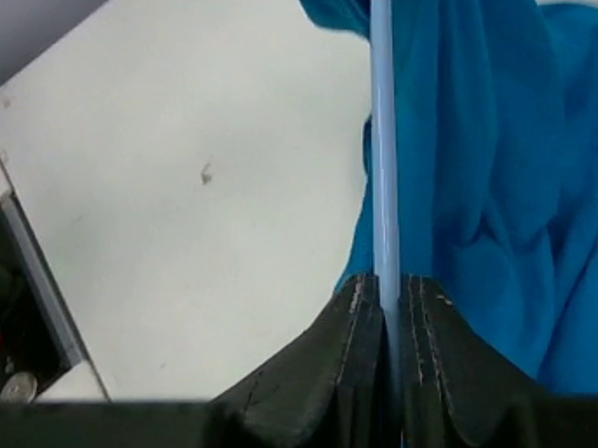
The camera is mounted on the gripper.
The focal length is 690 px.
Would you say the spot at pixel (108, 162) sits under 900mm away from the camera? Yes
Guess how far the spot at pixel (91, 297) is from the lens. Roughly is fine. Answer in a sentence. The z-distance from the camera to the spot at pixel (91, 297) is 530mm.
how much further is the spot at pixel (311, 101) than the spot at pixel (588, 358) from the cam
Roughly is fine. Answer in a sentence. Subtracting the depth of the spot at pixel (588, 358) from that of the spot at pixel (311, 101) gives 193mm.
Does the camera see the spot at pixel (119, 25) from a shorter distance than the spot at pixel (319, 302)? No
